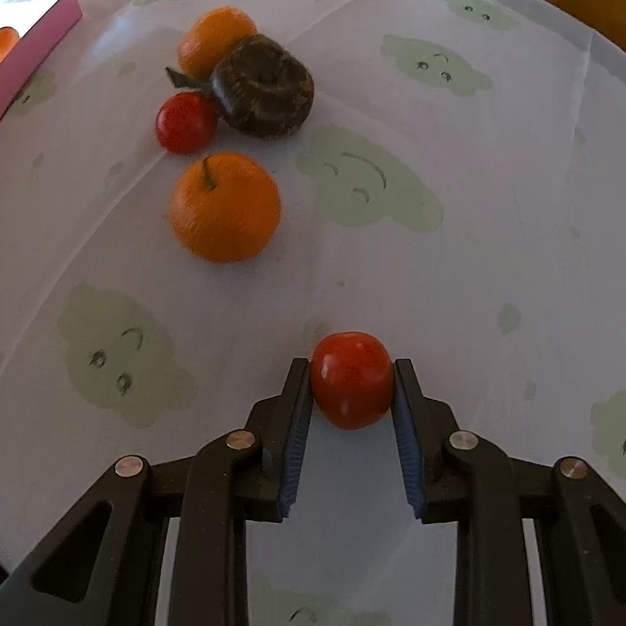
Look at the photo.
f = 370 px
Reading the scene left to right like a line of text, which comes first, the small red tomato located at column 353, row 381 or the orange located at column 226, row 201?
the orange
Suppose the orange located at column 226, row 201 is dragged straight away from the small red tomato located at column 353, row 381. Which way does it move in the camera's view, left or right?
left
Working up from the photo's lower edge, would the small red tomato located at column 353, row 381 be met later than the orange located at column 226, row 201?
no
